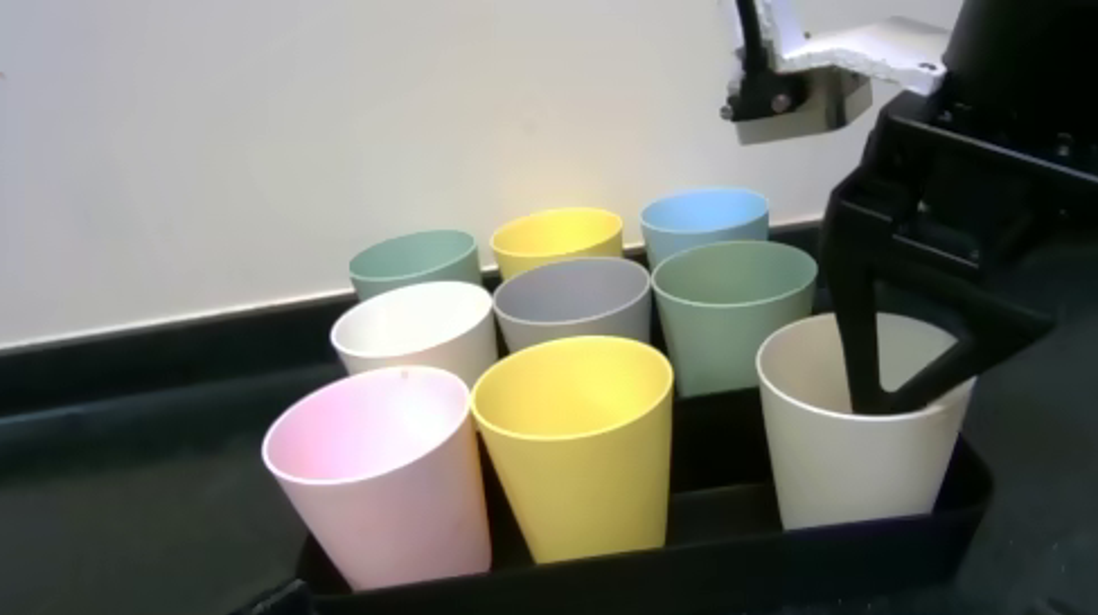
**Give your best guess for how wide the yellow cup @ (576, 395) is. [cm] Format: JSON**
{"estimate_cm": 6.6}

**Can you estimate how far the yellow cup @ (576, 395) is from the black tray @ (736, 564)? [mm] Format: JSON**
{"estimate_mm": 97}

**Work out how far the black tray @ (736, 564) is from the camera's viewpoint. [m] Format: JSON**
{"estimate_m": 0.280}

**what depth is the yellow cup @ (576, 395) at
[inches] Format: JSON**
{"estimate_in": 12.4}

